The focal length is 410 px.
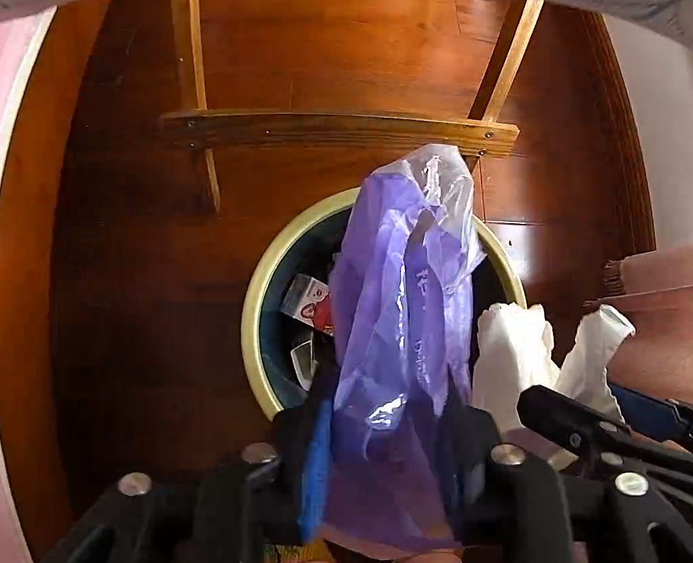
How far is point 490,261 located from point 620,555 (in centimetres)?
31.6

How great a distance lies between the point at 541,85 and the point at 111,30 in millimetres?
796

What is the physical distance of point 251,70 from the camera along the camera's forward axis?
0.577m

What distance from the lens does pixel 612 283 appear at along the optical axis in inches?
22.11

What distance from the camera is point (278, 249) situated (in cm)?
30.6

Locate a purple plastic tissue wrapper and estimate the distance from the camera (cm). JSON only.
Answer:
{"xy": [407, 315], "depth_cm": 10.2}

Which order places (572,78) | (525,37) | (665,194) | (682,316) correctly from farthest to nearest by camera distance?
(572,78) > (665,194) > (682,316) > (525,37)

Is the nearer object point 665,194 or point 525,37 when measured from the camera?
point 525,37

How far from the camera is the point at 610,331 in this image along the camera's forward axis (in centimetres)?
14.5

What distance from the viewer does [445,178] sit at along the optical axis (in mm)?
120

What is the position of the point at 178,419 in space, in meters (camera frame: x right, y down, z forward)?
(-0.234, 0.190, 0.516)

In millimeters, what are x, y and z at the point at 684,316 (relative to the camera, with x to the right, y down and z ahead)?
(430, 48, 396)

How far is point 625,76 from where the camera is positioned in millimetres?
581

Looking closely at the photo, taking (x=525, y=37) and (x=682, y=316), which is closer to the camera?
(x=525, y=37)

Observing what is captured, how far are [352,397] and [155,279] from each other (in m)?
0.504

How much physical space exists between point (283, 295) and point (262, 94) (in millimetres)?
333

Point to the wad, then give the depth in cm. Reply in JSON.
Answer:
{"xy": [513, 355], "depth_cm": 17.8}

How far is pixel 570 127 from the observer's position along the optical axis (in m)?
0.649

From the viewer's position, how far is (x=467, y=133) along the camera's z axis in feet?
1.435
